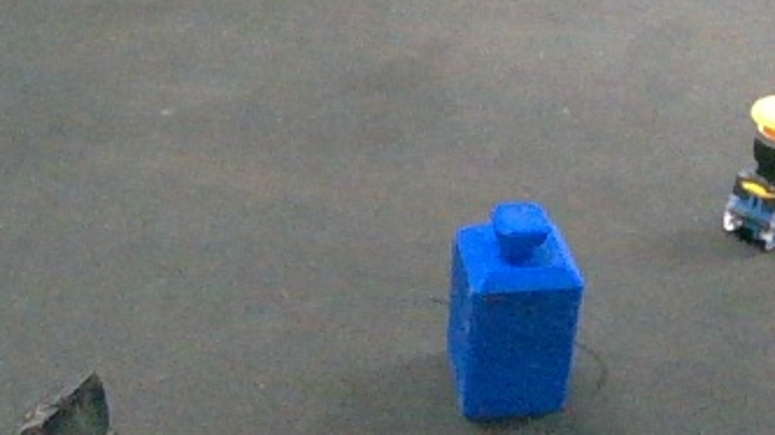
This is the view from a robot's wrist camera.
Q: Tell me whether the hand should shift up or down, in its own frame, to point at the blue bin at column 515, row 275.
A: down
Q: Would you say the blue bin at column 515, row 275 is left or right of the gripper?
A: right
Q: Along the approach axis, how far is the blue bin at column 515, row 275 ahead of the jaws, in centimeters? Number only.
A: 24.0
